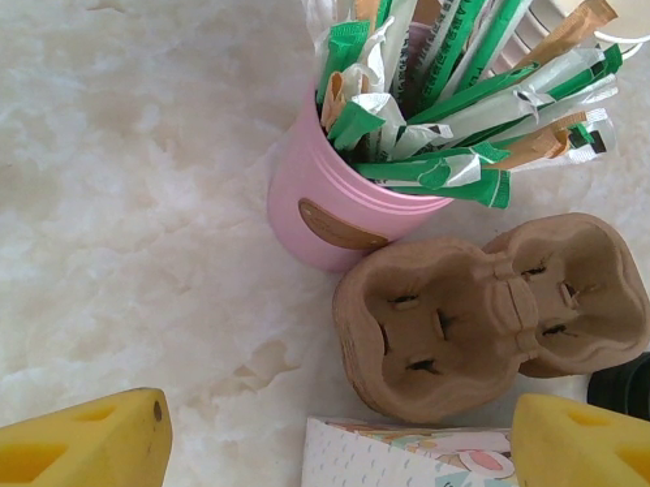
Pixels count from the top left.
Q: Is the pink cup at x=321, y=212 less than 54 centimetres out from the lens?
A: yes
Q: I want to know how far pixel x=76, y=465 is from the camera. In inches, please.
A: about 2.6 inches
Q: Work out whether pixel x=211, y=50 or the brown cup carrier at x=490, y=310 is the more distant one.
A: pixel x=211, y=50
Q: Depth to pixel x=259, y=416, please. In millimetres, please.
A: about 349 millimetres
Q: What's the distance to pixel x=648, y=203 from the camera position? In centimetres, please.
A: about 48.4 centimetres
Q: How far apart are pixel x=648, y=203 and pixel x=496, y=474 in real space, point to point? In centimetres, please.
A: about 45.4 centimetres
